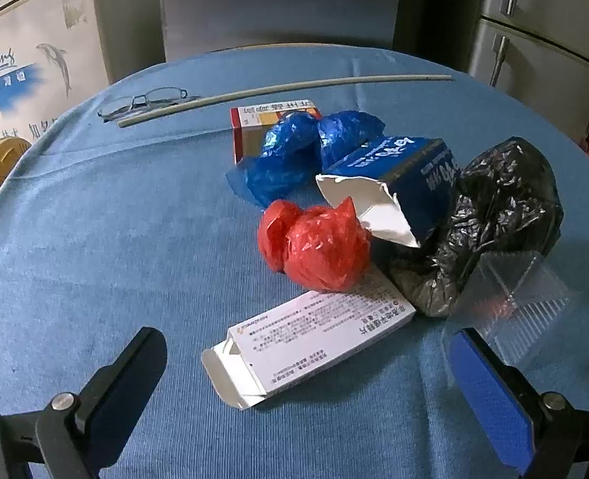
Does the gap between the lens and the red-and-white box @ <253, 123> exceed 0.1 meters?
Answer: Yes
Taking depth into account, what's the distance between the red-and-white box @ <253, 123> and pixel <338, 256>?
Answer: Around 0.163 meters
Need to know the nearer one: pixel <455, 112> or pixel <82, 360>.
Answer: Pixel <82, 360>
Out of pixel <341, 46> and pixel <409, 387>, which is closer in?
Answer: Pixel <409, 387>
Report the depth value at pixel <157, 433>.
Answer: Around 0.148 meters
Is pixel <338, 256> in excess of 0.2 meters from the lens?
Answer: No
